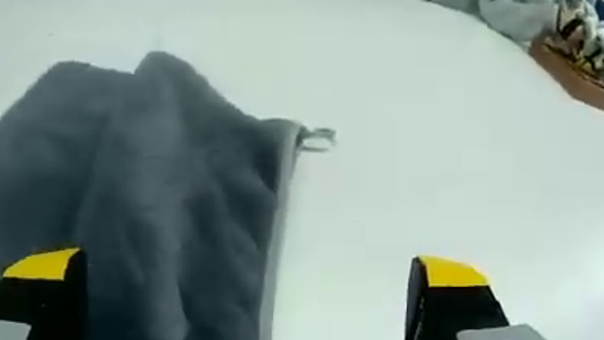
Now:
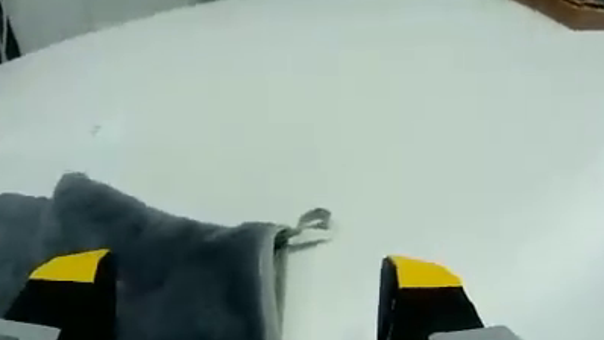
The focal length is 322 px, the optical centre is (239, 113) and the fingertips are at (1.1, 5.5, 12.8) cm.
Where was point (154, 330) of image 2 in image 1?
[199, 176]
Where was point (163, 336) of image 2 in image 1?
[206, 183]
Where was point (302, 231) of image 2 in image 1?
[314, 136]
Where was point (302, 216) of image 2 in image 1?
[316, 129]
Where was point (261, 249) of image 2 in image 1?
[286, 137]
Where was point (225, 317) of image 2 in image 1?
[253, 173]
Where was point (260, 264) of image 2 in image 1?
[284, 148]
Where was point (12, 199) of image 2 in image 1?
[80, 68]
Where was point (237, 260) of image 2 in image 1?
[268, 139]
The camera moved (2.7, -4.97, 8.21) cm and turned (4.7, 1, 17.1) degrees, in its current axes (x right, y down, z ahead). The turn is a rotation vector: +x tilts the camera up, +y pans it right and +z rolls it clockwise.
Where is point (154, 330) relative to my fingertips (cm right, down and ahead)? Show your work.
Same point in image 1: (199, 176)
Lens distortion: too large to triangulate
Estimated depth ≈ 14.0 cm
Right of the camera ≈ -4.6 cm
Down from the camera ≈ 11.7 cm
Offset = (right, down, depth) - fingertips = (-4.6, 11.7, 14.0) - (1.1, 5.5, 12.8) = (-5.7, 6.2, 1.2) cm
Between the fingers? no
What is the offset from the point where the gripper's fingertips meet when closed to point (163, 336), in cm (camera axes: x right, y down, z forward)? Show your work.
Same point in image 1: (206, 183)
Lens distortion: too large to triangulate
Estimated depth ≈ 13.7 cm
Right of the camera ≈ -4.0 cm
Down from the camera ≈ 11.8 cm
Offset = (right, down, depth) - fingertips = (-4.0, 11.8, 13.7) - (1.1, 5.5, 12.8) = (-5.1, 6.3, 0.9) cm
Between the fingers? no
